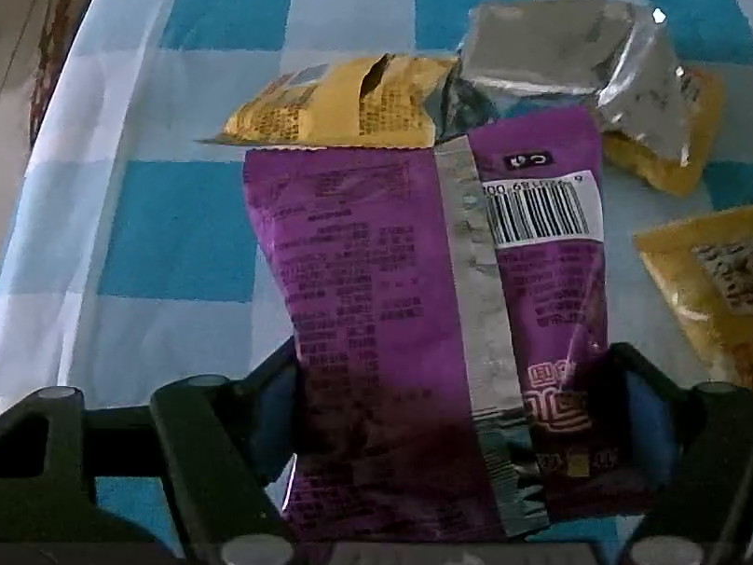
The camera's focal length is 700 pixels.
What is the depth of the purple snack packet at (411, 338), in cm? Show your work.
True size: about 6.0 cm
Edge pixels: (298, 353), (604, 314)
Apparent size = sqrt((604 - 298)^2 + (353 - 314)^2) = 308 px
Distance from the camera = focal length * true size / apparent size = 700 * 6.0 / 308 = 13.6 cm
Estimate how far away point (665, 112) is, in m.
0.227
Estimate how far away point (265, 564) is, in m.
0.058
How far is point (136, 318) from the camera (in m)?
0.203
